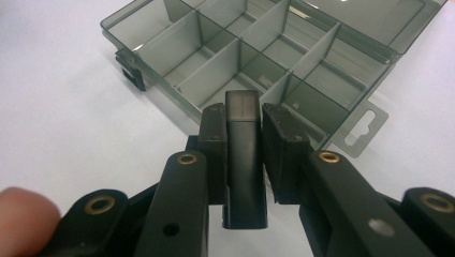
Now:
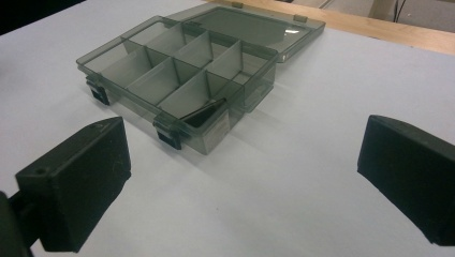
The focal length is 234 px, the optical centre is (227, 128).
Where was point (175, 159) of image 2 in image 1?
hidden
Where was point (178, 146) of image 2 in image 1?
hidden
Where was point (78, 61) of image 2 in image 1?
[103, 24]
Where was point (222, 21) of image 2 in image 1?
out of view
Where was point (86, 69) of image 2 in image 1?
[115, 39]
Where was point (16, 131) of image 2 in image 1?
[29, 112]
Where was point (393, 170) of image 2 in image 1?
on the gripper
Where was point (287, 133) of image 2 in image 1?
[385, 174]
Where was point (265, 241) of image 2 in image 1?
out of view
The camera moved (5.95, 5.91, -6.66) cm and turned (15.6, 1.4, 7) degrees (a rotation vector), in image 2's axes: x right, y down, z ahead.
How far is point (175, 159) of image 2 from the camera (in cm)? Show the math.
Match in image 1: hidden, so can't triangulate
Depth by eye ≈ 21.8 cm
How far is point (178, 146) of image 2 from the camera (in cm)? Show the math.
Match in image 1: hidden, so can't triangulate
Depth by eye ≈ 21.5 cm
